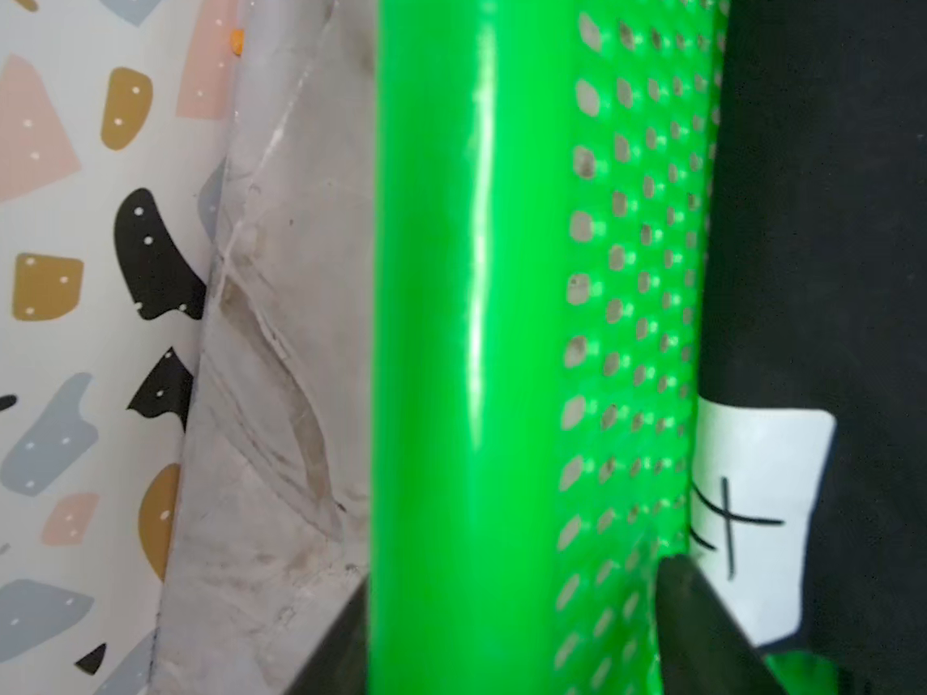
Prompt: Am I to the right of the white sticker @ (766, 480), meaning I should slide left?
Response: no

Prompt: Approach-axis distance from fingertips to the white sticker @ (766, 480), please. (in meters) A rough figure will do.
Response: roughly 0.01 m

